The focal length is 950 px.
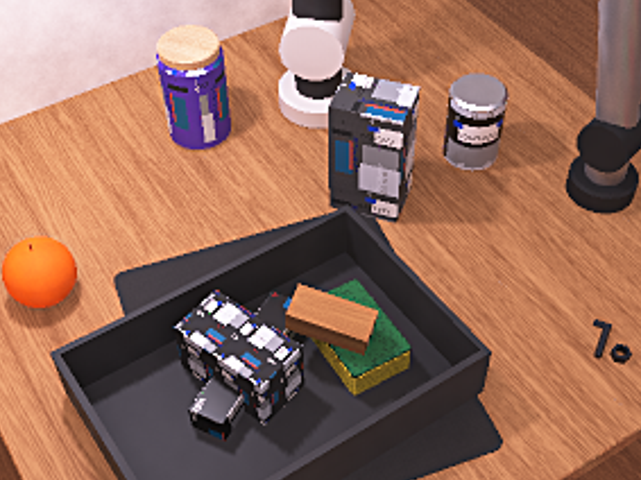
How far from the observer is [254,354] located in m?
0.98

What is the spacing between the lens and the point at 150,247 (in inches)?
46.69

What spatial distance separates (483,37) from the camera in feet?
4.82

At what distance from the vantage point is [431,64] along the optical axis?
1427 millimetres

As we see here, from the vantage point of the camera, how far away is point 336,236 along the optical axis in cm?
114.0

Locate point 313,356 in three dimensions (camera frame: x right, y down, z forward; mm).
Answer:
(-8, 132, 1066)

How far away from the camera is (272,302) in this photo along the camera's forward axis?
3.531 feet

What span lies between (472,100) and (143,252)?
452mm

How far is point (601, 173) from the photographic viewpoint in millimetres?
1188

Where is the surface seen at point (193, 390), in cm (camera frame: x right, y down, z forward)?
(-14.0, 16.6, 103.7)

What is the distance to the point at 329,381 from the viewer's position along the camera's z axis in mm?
1043

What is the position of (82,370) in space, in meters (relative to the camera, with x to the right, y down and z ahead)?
(-0.258, 0.141, 1.021)

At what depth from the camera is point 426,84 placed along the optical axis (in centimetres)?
139.5
